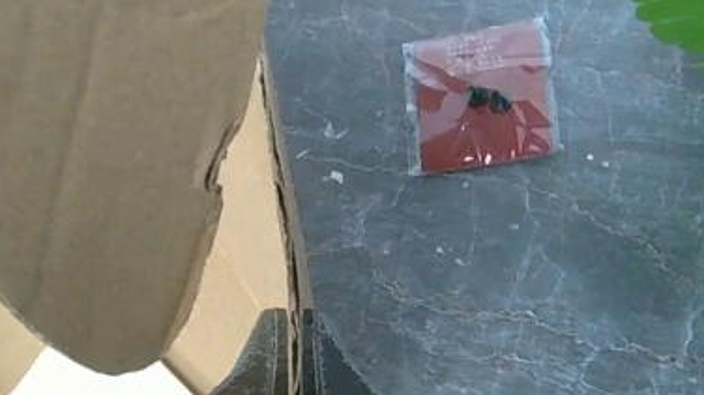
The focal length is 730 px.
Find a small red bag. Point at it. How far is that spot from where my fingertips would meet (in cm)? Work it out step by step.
Where the fingertips would meet: pixel (294, 326), depth ≈ 14.9 cm
Small red bag: pixel (482, 94), depth ≈ 34.2 cm
Forward = object depth − fingertip depth = 34.2 − 14.9 = 19.3 cm
Right of the fingertips ≈ 8.5 cm
Down from the fingertips ≈ -8.5 cm
Straight-line distance = √(forward² + right² + down²) = √(19.3² + 8.5² + (-8.5)²) = 22.7 cm
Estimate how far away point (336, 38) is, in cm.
38.5
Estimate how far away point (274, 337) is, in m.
0.13
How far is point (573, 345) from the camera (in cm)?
30.5
